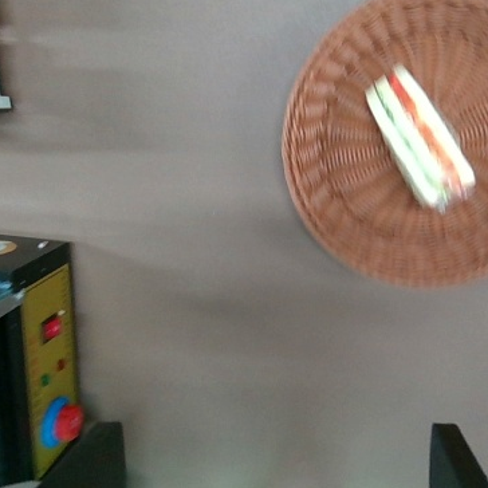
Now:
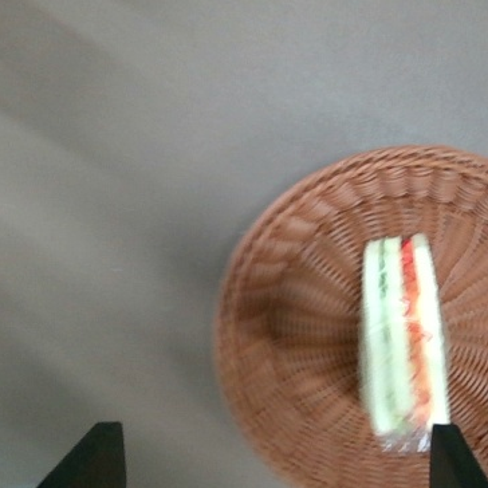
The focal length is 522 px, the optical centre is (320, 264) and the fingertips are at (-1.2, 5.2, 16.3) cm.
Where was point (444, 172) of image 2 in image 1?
[390, 13]
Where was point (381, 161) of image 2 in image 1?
[343, 32]
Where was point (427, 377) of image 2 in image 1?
[445, 152]
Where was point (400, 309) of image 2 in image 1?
[408, 122]
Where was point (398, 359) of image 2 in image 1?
[422, 153]
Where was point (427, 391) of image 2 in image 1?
[449, 160]
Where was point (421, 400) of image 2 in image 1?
[449, 168]
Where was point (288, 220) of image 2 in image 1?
[304, 110]
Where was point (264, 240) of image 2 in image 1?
[296, 132]
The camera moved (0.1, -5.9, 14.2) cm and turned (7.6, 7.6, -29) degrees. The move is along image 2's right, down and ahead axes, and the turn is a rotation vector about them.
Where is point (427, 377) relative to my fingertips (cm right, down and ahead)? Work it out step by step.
Match in image 1: (445, 152)
Lens distortion: small
Corrected for the turn = (445, 152) rotated by (-7.6, -7.6, 29) degrees = (395, 277)
Shift in y = 277 - 377 = -100 px
Pixels from centre = 277 - 264 = 13 px
Depth = (focal length · move down - pixels from centre · move ahead) / shift = (522 · (-5.9) - 13 · 14.2) / (-100) = (-3079.8 - 184.6) / (-100) = -3264.4 / (-100) = 32.6 cm
Right of the camera = (x - centre x) · depth / focal length = (427 - 320) · 32.6 / 522 = 6.7 cm
Down from the camera = (y - centre y) · depth / focal length = (377 - 264) · 32.6 / 522 = 7.1 cm
From the fingertips = (right, down, depth) - fingertips = (6.7, 7.1, 32.6) - (-1.2, 5.2, 16.3) = (7.9, 1.9, 16.3) cm
Between the fingers? no
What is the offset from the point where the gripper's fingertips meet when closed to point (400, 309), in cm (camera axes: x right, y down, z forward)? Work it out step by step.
Match in image 1: (408, 122)
Lens distortion: small
Corrected for the turn = (408, 122) rotated by (-7.6, -7.6, 29) degrees = (378, 234)
Shift in y = 234 - 309 = -75 px
Pixels from centre = 234 - 264 = -30 px
Depth = (focal length · move down - pixels from centre · move ahead) / shift = (522 · (-5.9) - (-30) · 14.2) / (-75) = (-3079.8 - (-426)) / (-75) = -2653.8 / (-75) = 35.4 cm
Right of the camera = (x - centre x) · depth / focal length = (400 - 320) · 35.4 / 522 = 5.4 cm
Down from the camera = (y - centre y) · depth / focal length = (309 - 264) · 35.4 / 522 = 3.1 cm
From the fingertips = (right, down, depth) - fingertips = (5.4, 3.1, 35.4) - (-1.2, 5.2, 16.3) = (6.6, -2.1, 19.1) cm
Between the fingers? no
